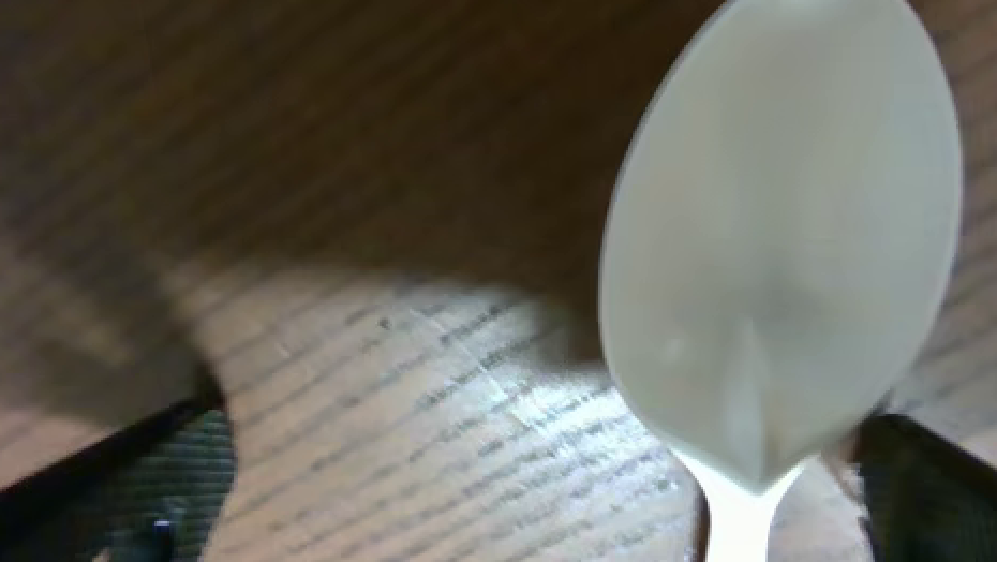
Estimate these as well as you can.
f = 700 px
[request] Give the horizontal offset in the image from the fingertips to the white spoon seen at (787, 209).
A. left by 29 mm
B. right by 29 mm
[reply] B.
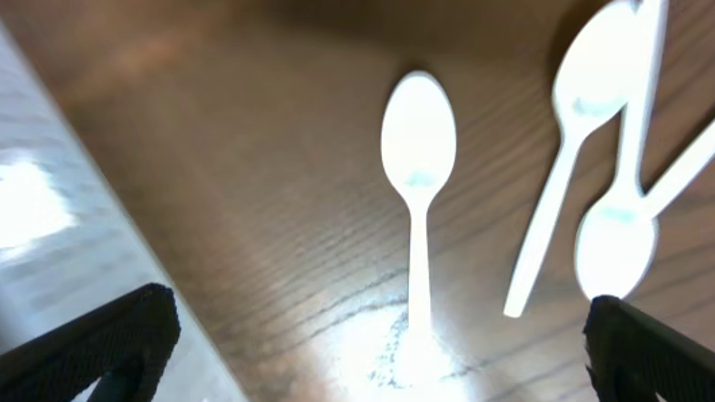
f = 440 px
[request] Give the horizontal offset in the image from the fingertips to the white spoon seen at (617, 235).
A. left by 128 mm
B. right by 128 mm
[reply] B.
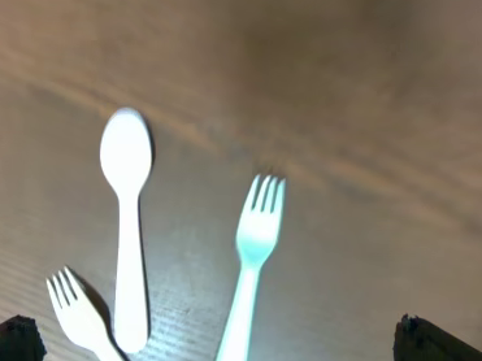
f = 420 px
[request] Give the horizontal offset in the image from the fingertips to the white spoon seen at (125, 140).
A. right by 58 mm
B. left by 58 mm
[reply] B.
